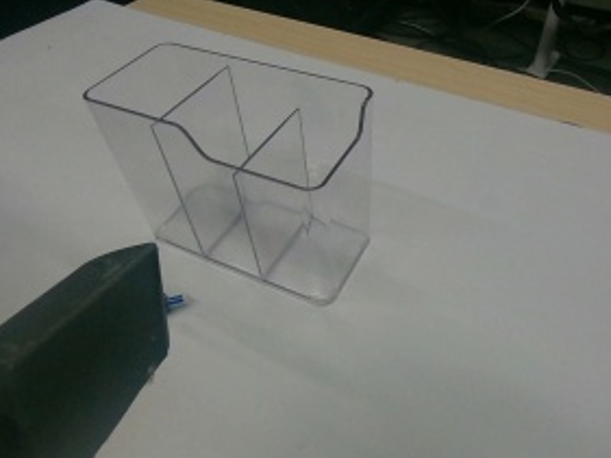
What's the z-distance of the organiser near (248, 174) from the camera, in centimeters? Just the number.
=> 20.7
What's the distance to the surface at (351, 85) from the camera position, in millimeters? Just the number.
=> 222
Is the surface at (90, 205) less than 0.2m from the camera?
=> No
